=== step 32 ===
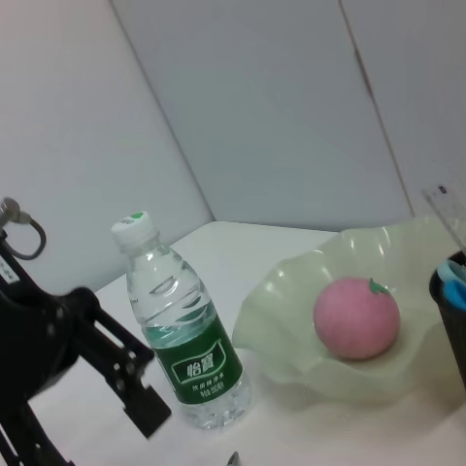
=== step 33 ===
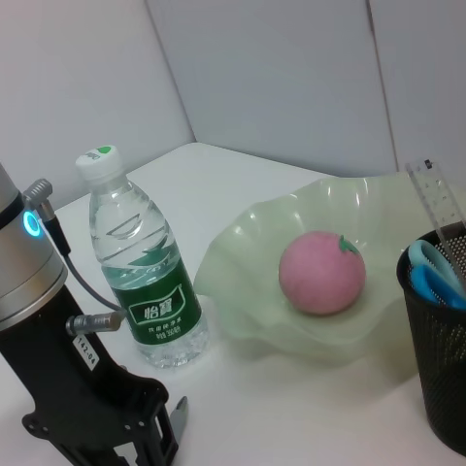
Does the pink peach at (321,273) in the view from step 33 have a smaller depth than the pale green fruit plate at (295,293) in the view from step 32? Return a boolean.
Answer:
true
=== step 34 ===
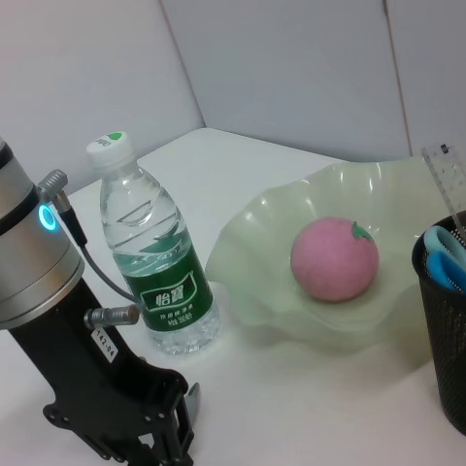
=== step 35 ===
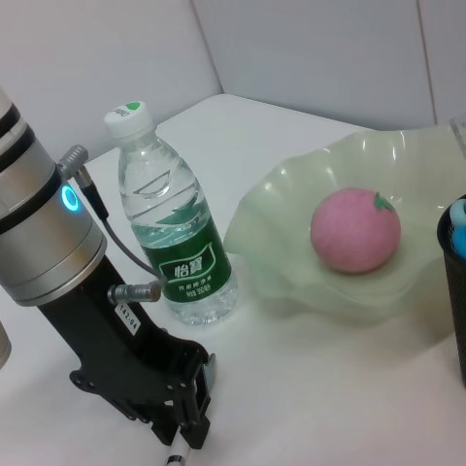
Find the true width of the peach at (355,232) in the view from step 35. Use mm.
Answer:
63
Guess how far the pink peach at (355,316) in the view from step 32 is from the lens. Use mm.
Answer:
438
